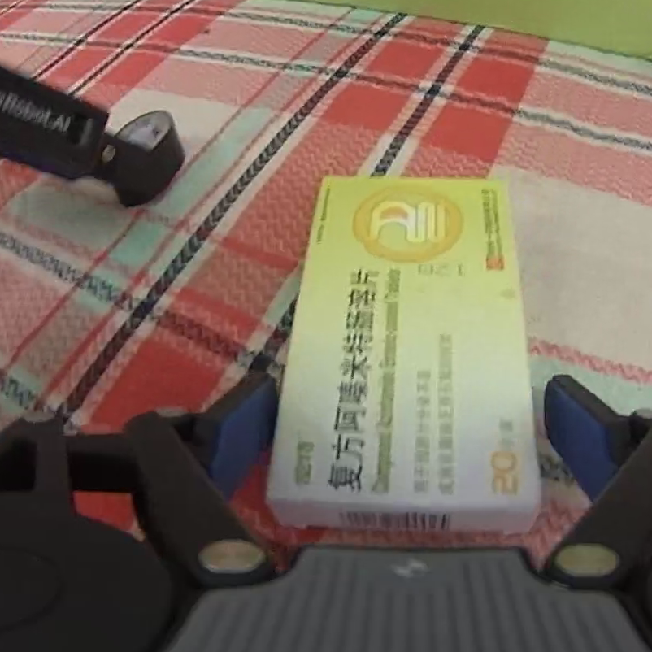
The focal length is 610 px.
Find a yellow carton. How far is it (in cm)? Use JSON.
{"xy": [404, 427], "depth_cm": 12.5}
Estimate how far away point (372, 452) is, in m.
0.12
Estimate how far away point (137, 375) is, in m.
0.17
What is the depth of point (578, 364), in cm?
18.0
